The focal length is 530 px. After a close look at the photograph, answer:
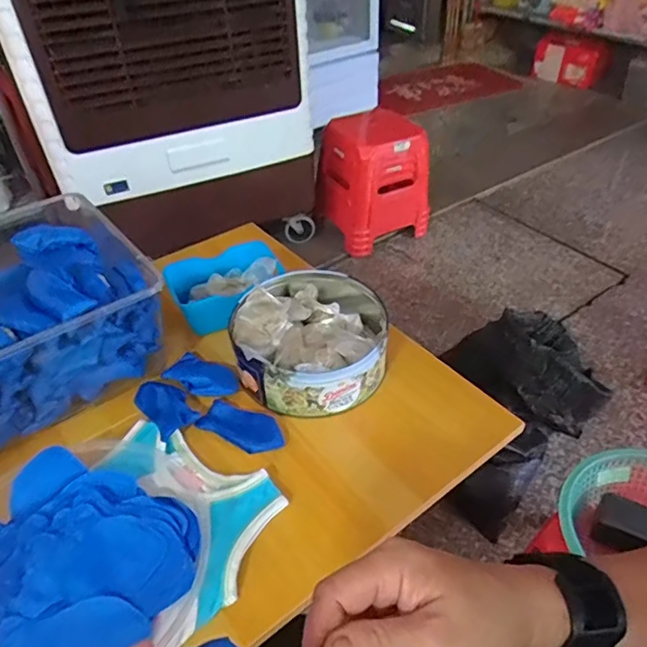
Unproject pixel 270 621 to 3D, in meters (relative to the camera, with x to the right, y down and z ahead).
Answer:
(-0.046, 0.257, 0.458)

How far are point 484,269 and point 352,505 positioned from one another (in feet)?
3.889

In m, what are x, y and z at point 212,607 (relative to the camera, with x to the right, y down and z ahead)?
(-0.094, 0.242, 0.451)

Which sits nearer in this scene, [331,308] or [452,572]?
[452,572]

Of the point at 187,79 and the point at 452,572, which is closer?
the point at 452,572

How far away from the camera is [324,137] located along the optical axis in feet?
5.060

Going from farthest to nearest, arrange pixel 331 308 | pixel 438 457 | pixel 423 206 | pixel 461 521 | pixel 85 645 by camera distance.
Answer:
pixel 423 206 > pixel 461 521 > pixel 331 308 > pixel 438 457 > pixel 85 645

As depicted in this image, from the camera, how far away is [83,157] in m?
1.194

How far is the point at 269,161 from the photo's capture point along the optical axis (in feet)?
4.693

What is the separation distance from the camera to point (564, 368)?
3.035 feet

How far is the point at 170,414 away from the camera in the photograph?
592 millimetres

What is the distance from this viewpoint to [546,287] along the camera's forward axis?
1505 mm

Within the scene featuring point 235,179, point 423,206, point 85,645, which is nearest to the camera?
point 85,645

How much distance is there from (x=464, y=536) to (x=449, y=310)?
650mm

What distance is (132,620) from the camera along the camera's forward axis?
441 millimetres

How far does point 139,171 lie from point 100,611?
1.059 m

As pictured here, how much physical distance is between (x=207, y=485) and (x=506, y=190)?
170.0 centimetres

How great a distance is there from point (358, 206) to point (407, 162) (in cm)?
18.6

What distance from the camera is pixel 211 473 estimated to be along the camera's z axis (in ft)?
1.813

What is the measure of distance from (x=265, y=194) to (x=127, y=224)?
0.383m

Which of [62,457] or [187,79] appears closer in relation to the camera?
[62,457]

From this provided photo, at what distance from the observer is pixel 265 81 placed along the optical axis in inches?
49.63

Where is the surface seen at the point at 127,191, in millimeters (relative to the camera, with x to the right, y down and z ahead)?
(-478, -321, 1293)
